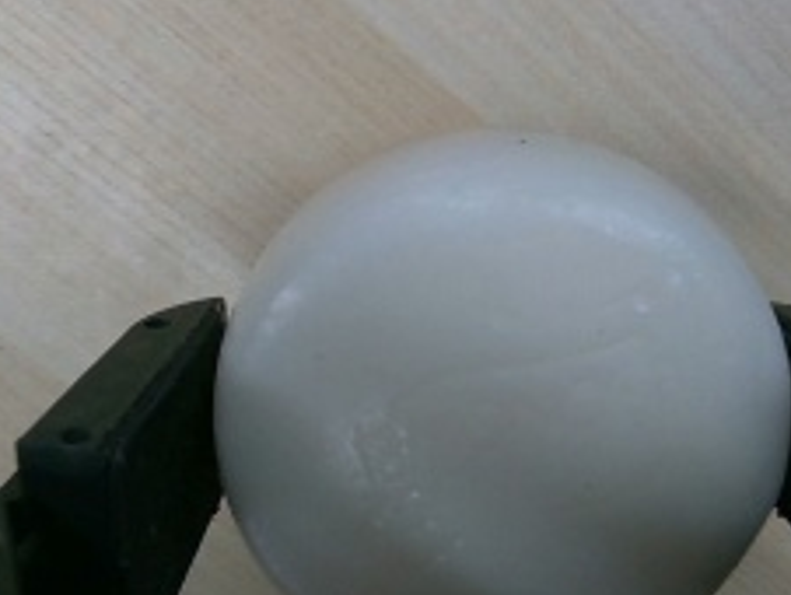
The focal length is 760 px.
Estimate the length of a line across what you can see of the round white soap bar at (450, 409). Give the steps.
Physical size ≈ 5.8 cm
Edges: (218, 409), (789, 409)
Size in the image = 789 - 218 = 571 px
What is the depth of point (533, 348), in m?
0.070
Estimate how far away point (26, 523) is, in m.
0.066
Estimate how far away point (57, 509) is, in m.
0.065
